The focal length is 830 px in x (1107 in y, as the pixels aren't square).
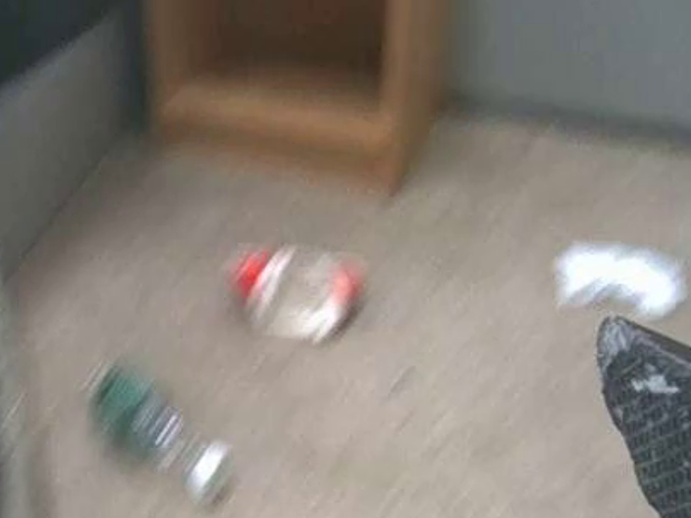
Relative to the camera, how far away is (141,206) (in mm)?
1173

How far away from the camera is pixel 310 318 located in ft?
3.325

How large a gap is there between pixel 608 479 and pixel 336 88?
664 mm

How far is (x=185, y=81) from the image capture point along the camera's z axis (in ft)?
4.383

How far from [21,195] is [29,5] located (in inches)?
7.17

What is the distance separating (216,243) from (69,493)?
0.402 metres

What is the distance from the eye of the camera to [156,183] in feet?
4.009

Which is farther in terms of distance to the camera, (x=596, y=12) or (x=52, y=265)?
(x=596, y=12)

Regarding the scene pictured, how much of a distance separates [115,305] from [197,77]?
45.1cm

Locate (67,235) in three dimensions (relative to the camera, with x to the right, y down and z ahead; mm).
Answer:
(-386, -26, 1109)

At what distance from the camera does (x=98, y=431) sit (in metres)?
0.844

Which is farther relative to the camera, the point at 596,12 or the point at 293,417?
the point at 596,12

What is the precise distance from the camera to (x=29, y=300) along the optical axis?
3.272ft

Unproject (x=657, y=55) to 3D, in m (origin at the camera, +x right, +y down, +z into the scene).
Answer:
(0.481, -0.238, 1.456)

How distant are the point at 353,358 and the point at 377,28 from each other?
589 millimetres

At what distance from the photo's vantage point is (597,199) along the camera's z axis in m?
1.298

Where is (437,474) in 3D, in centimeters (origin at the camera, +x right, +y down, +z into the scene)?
(8.7, 16.3, 85.6)

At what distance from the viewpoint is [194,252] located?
110.6cm

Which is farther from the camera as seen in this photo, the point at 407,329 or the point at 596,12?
the point at 596,12

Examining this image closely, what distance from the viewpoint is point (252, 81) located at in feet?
4.470

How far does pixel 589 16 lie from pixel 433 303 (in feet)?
1.892
